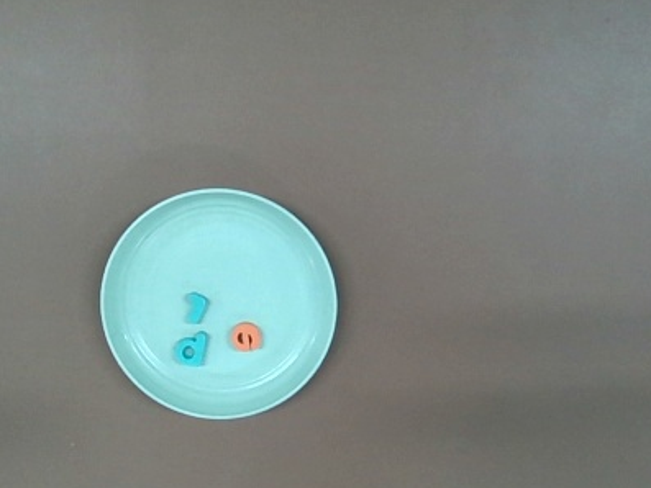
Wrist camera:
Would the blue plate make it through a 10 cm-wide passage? No
